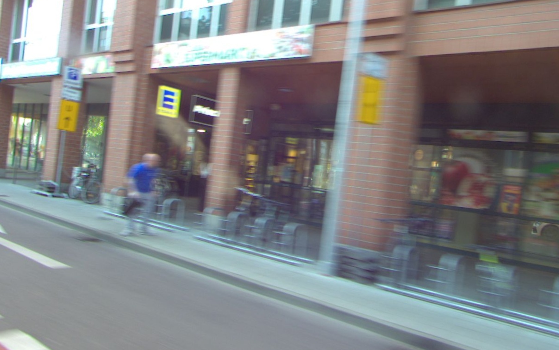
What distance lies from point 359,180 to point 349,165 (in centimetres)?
33

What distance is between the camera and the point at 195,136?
64.6 feet

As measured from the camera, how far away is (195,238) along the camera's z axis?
9.57 meters

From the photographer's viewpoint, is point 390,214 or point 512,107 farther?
point 512,107

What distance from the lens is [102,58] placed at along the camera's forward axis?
45.4ft

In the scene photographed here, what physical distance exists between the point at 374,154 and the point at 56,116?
33.4 ft

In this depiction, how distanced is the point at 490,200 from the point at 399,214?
3.90 m

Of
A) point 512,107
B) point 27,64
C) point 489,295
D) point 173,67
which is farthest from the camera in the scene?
point 27,64

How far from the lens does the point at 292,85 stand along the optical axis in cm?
1137

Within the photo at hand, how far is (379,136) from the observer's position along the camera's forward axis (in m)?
7.83

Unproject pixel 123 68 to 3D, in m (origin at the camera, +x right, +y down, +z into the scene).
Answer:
(-4.24, -2.79, 12.54)

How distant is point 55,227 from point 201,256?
3.74 metres

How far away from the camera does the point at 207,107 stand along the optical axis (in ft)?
47.2

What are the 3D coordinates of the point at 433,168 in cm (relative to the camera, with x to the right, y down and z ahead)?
(480, -17, 1431)

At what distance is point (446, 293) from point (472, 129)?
213 inches

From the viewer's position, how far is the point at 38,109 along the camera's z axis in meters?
24.8

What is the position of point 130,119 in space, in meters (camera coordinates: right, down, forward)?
(-4.03, -1.43, 12.38)

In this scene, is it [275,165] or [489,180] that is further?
[275,165]

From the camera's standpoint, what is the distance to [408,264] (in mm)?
7616

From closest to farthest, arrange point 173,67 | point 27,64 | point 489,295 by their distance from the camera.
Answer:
point 489,295 < point 173,67 < point 27,64

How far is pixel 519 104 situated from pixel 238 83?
636 centimetres

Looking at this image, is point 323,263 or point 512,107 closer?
point 323,263

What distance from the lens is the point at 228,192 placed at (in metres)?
10.4
